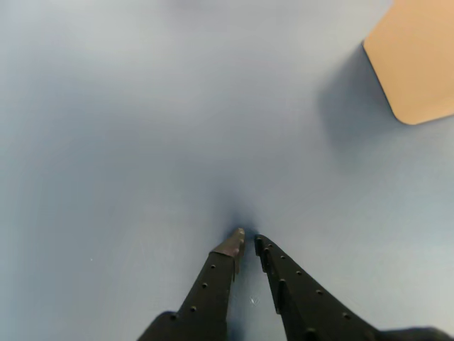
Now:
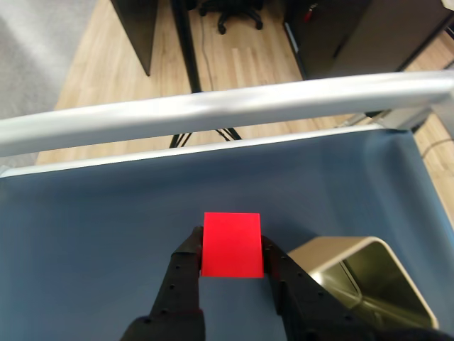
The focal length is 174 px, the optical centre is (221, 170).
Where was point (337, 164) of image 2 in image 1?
out of view
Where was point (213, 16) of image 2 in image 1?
out of view
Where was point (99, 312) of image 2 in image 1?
out of view
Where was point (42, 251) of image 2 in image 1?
out of view
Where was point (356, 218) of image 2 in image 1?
out of view
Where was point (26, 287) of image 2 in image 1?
out of view
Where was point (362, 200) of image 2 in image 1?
out of view
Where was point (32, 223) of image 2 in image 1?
out of view
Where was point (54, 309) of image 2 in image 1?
out of view
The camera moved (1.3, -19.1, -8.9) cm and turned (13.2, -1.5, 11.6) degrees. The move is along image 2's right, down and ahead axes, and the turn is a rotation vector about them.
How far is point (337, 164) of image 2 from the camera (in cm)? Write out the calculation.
Match in image 1: out of view, so can't triangulate
Depth by eye ≈ 21.1 cm
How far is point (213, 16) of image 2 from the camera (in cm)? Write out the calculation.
Match in image 1: out of view, so can't triangulate
Depth by eye ≈ 101.9 cm
